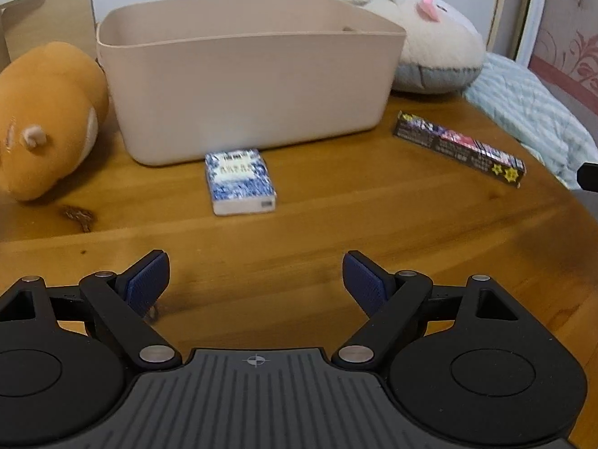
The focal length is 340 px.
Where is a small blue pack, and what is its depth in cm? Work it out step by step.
Position in the image: (240, 181)
Edge pixels: (208, 186), (270, 179)
Size in pixels = √((270 − 208)² + (186 − 179)²) = 62 px
True size ≈ 4.8 cm
Distance = focal length × true size ÷ size in pixels = 340 × 4.8 ÷ 62 = 26.3 cm
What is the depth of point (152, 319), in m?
0.18
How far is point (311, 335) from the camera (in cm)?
18.2
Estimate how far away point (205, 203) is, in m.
0.27
